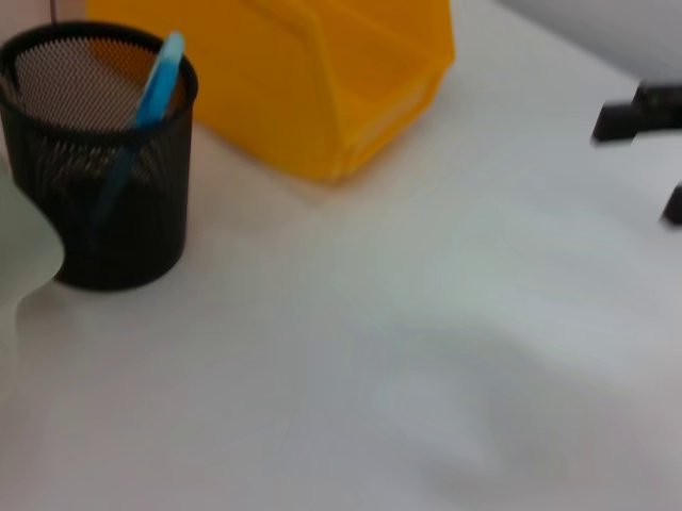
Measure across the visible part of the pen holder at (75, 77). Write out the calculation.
Real span ≈ 12.6 cm
Opposite edges: (99, 23), (99, 289)
Span in the image = 289 - 23 = 266 px
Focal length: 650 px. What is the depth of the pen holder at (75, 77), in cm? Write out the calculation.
Distance from the camera = focal length * real span / span in the image = 650 * 12.6 / 266 = 30.8 cm
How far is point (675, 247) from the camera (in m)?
0.451
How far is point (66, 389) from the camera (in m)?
0.292
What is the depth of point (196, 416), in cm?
29.6
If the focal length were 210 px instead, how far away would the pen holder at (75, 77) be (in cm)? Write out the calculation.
Distance from the camera = focal length * real span / span in the image = 210 * 12.6 / 266 = 9.9 cm
